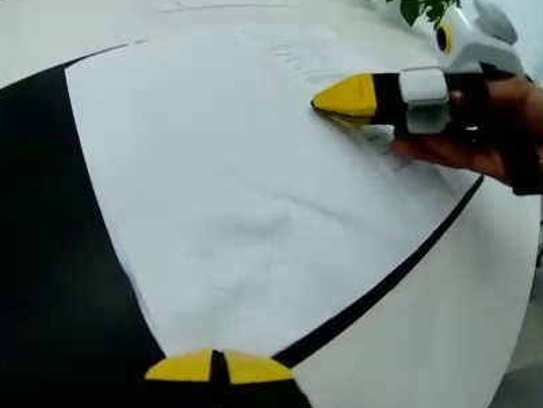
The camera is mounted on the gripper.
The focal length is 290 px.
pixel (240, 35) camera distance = 0.29 m
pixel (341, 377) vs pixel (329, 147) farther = Pixel (329, 147)
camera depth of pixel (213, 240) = 0.14 m
